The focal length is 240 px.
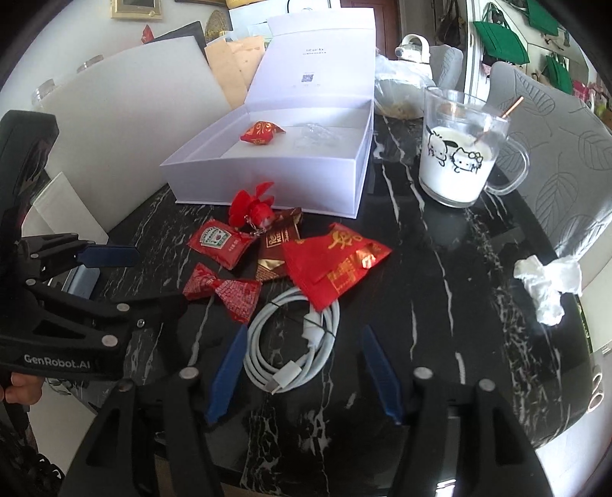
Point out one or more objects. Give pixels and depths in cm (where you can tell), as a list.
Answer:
- red packet (333, 264): 14.8 cm
- coiled white cable (295, 344)

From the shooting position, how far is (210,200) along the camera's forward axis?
24.8 cm

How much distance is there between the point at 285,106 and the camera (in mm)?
333

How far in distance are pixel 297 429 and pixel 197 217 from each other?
228 mm

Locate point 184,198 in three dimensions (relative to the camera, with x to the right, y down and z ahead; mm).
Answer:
(-150, -82, 258)

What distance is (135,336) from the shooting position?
0.522 feet

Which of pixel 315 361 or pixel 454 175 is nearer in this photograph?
pixel 315 361

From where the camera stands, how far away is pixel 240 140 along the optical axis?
1.150 ft

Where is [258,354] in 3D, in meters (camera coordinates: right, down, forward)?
(-0.029, 0.057, 0.139)

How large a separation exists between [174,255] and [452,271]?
253 millimetres

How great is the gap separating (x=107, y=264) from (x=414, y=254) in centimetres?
25.4

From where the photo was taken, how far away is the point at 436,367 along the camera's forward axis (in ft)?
0.403

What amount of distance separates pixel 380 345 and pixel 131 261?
200 mm

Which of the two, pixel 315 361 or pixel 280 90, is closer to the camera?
pixel 315 361

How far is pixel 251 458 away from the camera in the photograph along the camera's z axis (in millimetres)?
102

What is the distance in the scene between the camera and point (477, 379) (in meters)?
0.110

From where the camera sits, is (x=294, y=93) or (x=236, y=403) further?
(x=294, y=93)

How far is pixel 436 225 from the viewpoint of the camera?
0.194 meters
